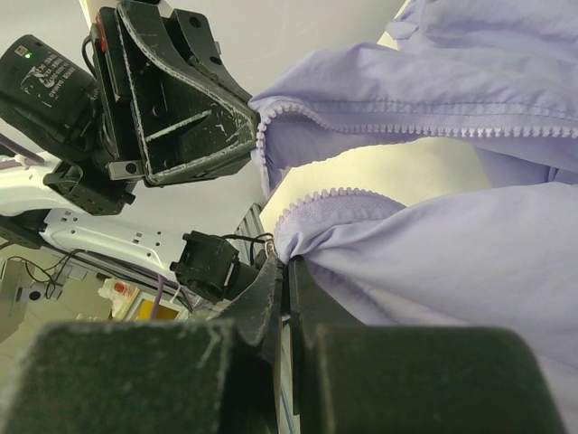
Q1. Find the depth of the spot at pixel [51, 131]. In millimeters, please. Answer in JSON.
A1. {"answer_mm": 253}

Q2. I'm checking: the spot at pixel [294, 40] further than 1000 mm from the camera? Answer in JSON.
A2. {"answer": false}

Q3. For this image, determine the depth of the spot at pixel [24, 270]. In millimeters, please. Answer in JSON.
A3. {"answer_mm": 771}

Q4. If I'm looking through this camera, how far away is the spot at pixel [307, 135]? In millimeters, please. Answer in JSON.
A4. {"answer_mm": 171}

